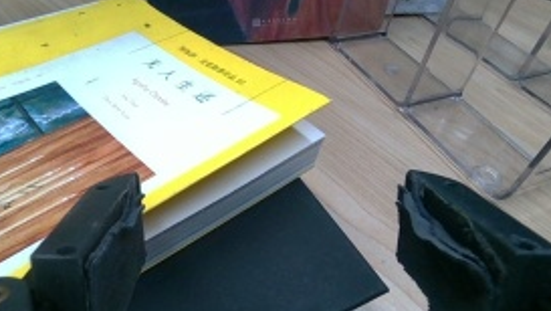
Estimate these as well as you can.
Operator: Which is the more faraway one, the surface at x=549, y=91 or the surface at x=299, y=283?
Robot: the surface at x=549, y=91
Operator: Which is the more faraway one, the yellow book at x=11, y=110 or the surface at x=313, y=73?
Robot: the surface at x=313, y=73
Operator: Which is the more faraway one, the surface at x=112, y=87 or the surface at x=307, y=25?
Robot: the surface at x=307, y=25
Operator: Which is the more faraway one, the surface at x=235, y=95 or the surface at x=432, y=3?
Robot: the surface at x=432, y=3
